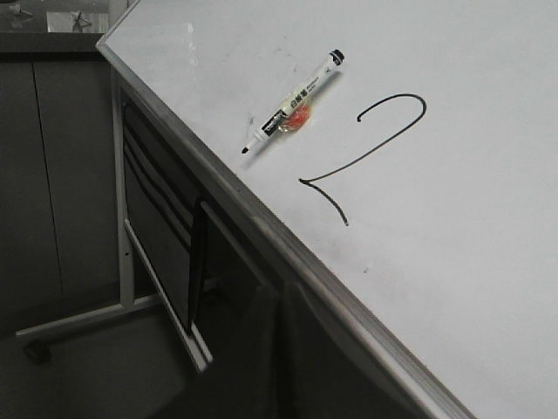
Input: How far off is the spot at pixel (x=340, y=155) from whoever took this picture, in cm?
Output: The camera is 39.2 cm from the spot at pixel (x=340, y=155).
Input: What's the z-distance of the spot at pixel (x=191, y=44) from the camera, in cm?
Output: I'd estimate 65.3 cm.
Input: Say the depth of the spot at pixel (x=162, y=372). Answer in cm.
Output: It's roughly 123.4 cm from the lens.
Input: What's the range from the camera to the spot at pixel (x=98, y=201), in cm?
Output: Close to 111.9 cm.
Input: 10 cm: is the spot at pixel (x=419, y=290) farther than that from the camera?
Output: Yes.
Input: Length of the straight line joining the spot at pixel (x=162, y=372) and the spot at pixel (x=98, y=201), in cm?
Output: Around 51.9 cm, point to point.
